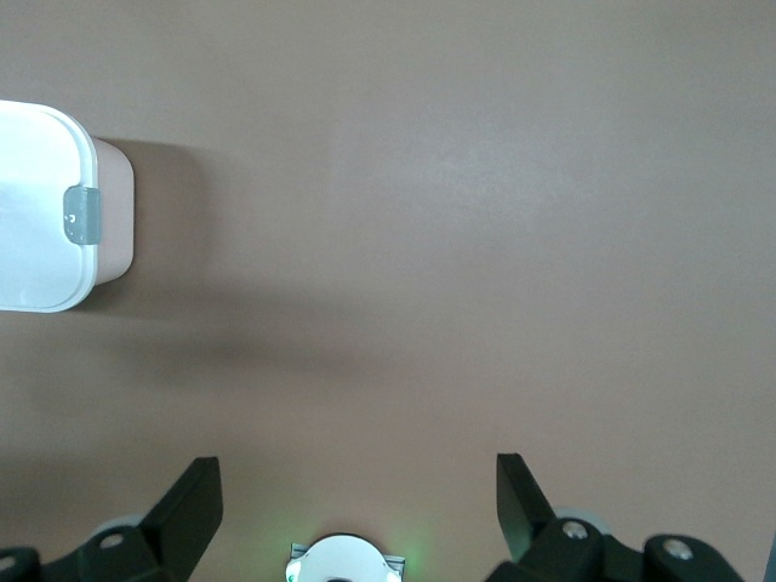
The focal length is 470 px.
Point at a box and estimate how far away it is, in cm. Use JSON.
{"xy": [112, 217], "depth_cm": 59.8}
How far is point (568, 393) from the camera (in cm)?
71.6
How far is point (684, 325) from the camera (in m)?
0.697
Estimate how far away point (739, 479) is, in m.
0.732
